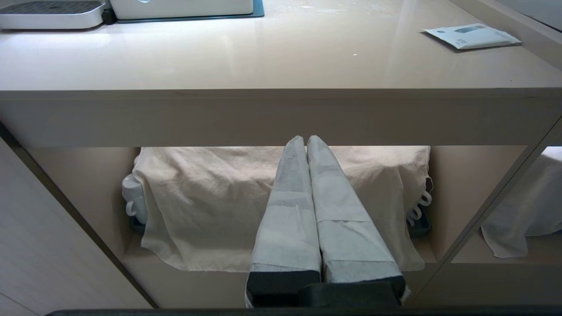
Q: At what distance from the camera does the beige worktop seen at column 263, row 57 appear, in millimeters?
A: 441 mm
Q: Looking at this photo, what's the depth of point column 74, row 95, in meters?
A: 0.378 m
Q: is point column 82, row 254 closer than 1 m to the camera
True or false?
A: True
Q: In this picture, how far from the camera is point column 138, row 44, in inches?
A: 19.1 in
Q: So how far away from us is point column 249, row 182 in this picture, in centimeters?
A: 69.6 cm
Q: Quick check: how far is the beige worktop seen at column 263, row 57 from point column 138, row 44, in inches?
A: 8.9 in
